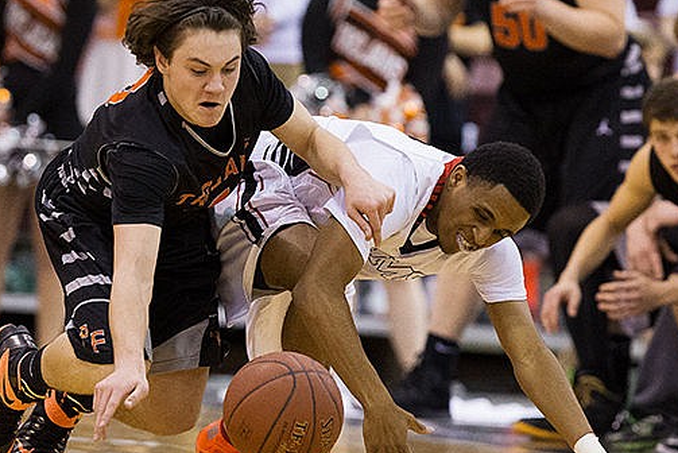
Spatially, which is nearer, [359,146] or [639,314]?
[359,146]

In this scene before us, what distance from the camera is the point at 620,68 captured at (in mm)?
13101

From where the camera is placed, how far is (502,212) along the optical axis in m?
7.68

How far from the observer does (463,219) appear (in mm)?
7850

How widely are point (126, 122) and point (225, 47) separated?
1.28 ft

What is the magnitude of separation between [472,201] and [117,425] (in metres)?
4.47

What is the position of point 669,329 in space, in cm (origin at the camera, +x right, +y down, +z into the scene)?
(129, 40, 1313)

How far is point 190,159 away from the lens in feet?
25.7

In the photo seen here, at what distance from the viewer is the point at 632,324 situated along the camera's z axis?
13.4m

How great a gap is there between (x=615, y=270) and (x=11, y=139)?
13.5ft

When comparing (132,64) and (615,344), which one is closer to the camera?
(615,344)

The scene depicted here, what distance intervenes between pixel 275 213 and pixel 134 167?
1.37 meters

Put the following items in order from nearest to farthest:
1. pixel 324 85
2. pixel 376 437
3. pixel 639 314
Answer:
pixel 376 437, pixel 639 314, pixel 324 85

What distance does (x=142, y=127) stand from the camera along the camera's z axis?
7.75m

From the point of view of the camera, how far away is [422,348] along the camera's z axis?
1494cm

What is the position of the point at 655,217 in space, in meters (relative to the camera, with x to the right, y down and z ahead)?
(1.22, -0.03, 13.00)

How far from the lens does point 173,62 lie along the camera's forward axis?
7.61 meters

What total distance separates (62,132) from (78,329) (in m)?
8.87

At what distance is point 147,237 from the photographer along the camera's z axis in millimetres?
7341

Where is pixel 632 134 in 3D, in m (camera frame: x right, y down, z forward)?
(1.14, -0.36, 13.01)

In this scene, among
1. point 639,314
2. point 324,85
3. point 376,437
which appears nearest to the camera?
point 376,437

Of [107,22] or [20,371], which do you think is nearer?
[20,371]

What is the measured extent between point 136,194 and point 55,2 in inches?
354
